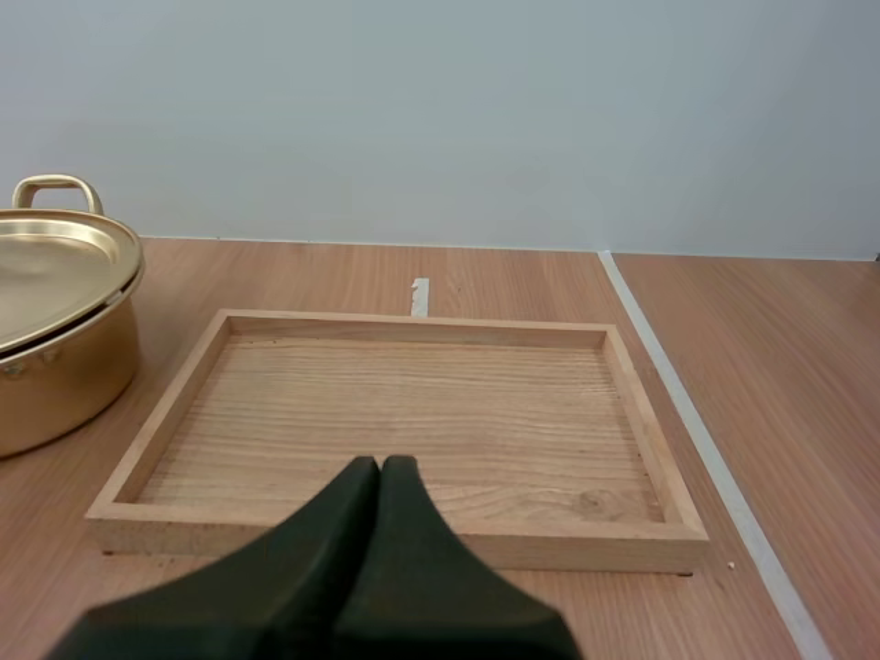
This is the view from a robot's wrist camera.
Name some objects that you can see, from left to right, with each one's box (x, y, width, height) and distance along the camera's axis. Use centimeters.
1. gold metal pot: [0, 175, 144, 281], 25.7 cm
2. wooden tray: [88, 311, 619, 261], 28.1 cm

